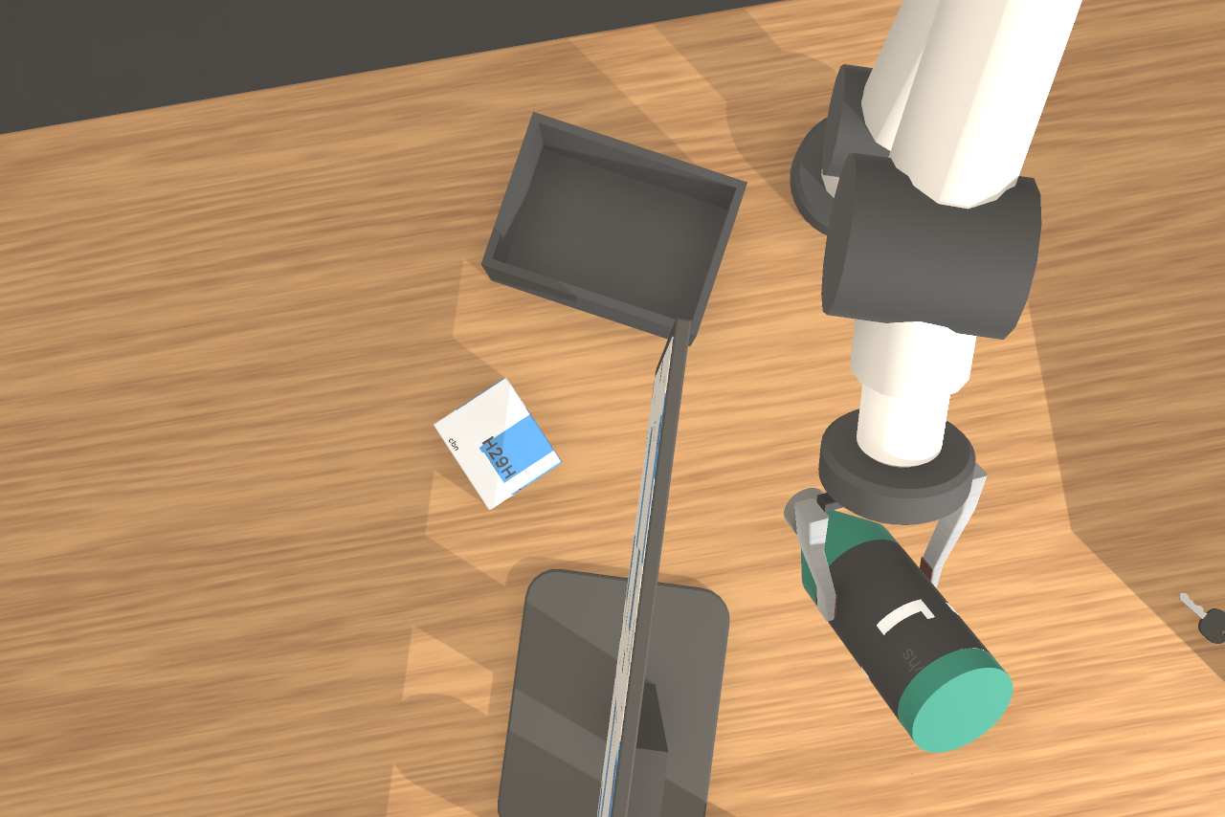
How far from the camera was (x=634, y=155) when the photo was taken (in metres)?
1.05

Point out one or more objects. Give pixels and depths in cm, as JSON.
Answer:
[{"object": "bin", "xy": [612, 228], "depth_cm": 112.5}, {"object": "bottle", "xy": [906, 635], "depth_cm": 72.5}]

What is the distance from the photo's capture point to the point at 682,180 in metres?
1.08

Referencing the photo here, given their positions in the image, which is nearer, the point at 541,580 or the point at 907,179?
the point at 907,179

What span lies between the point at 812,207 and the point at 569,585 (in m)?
0.37

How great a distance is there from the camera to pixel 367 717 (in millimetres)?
1108

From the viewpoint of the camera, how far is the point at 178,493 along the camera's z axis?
111.8cm

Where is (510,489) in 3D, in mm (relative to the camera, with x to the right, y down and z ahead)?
(-83, 66, 1091)

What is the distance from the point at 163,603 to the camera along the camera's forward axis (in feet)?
3.65

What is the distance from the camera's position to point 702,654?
43.33 inches

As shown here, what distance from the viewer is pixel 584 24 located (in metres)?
1.75

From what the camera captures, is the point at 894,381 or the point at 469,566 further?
the point at 469,566

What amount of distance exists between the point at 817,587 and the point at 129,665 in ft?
2.07

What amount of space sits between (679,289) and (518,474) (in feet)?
0.68

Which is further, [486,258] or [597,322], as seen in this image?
[597,322]

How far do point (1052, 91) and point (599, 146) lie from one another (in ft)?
1.29

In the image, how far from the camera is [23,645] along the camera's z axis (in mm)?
1112

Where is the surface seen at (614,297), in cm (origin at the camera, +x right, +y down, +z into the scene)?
(0.2, -9.3, 112.2)
